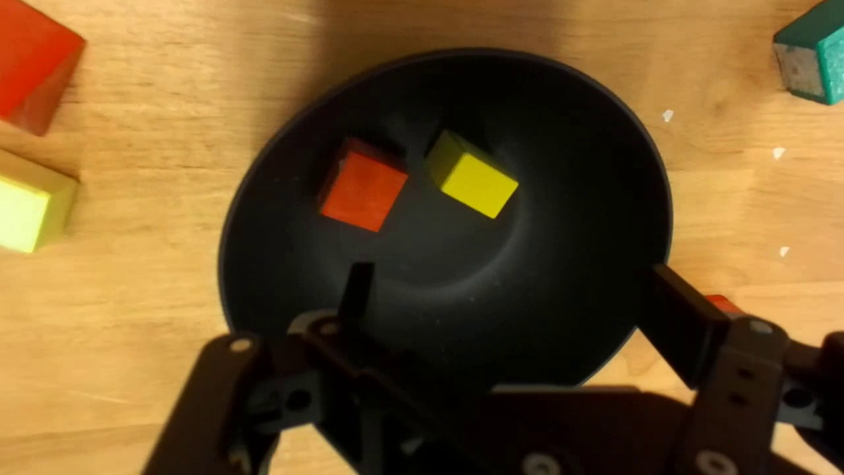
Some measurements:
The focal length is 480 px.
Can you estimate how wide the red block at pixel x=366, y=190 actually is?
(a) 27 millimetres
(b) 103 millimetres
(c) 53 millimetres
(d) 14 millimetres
(a)
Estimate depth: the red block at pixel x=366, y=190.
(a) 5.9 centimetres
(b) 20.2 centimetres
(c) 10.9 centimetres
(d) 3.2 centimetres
(b)
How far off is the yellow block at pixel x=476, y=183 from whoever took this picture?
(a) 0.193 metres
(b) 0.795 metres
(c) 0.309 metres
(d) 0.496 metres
(a)
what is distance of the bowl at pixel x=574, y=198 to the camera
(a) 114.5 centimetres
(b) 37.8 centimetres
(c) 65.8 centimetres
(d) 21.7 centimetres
(d)
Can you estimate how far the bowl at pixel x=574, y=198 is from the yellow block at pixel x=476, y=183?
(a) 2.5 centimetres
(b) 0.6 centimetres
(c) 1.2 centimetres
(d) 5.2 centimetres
(d)
